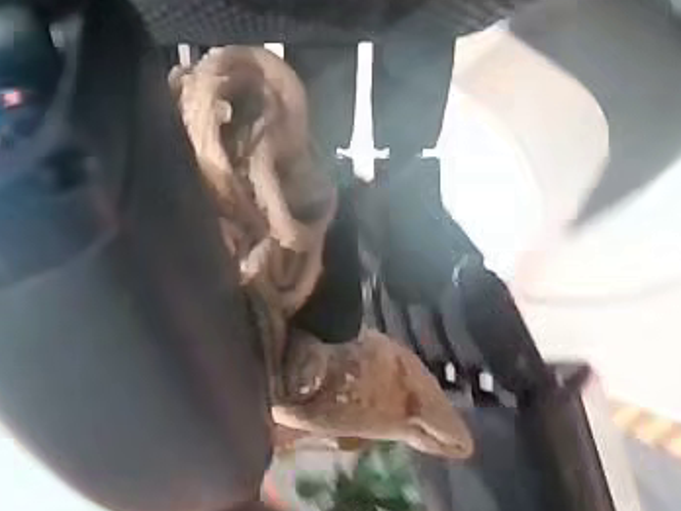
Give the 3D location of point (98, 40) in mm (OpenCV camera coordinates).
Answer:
(-26, -23, 59)

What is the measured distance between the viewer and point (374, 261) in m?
0.153

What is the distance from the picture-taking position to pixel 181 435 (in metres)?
0.088

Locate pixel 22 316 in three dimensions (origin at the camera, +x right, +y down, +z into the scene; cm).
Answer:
(-3.7, 0.7, 6.5)

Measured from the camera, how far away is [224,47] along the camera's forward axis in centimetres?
9.4

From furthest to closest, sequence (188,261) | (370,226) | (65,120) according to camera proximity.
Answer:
1. (370,226)
2. (188,261)
3. (65,120)

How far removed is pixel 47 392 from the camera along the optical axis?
7.3cm

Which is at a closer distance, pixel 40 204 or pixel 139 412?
pixel 40 204

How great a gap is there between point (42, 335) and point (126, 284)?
0.011m

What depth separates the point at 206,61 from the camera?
0.100 metres

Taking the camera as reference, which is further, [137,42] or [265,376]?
[265,376]

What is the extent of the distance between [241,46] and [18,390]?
0.061 m

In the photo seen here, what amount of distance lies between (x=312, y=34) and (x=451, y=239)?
0.082 m

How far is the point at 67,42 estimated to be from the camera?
5.6 cm

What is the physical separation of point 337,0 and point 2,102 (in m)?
0.040

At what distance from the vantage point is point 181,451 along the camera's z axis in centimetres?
9.0

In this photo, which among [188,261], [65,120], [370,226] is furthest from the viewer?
[370,226]

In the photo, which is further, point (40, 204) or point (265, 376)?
point (265, 376)

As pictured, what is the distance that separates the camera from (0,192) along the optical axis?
5.5 centimetres

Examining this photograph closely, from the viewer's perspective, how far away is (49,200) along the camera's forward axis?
0.058 m

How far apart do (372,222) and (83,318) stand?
0.088 m

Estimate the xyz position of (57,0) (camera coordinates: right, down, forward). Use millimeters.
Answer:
(-29, -26, 55)
